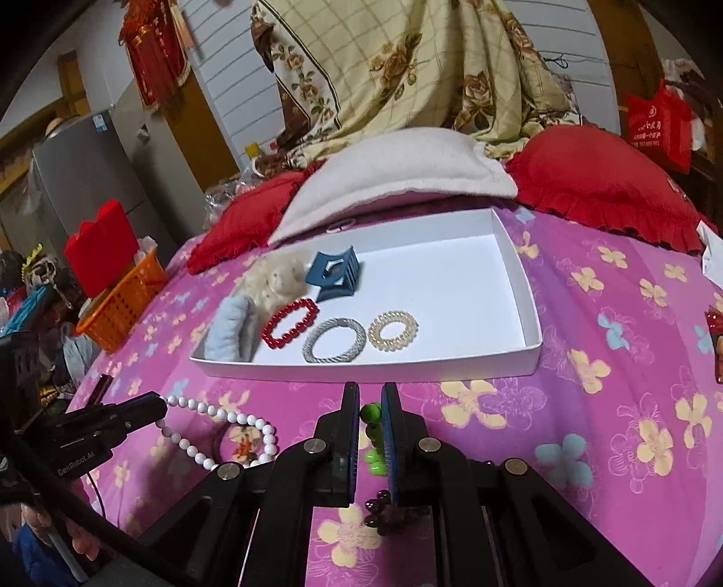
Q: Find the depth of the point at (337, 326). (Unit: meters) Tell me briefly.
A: Roughly 0.27 metres from the viewpoint.
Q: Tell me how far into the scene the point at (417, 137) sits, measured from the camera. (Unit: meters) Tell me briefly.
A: That's 0.40 metres.
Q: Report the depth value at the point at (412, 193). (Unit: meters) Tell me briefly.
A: Approximately 0.37 metres.
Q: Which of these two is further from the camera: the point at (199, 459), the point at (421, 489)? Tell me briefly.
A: I think the point at (199, 459).
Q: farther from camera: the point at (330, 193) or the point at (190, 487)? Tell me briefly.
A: The point at (330, 193), by depth.
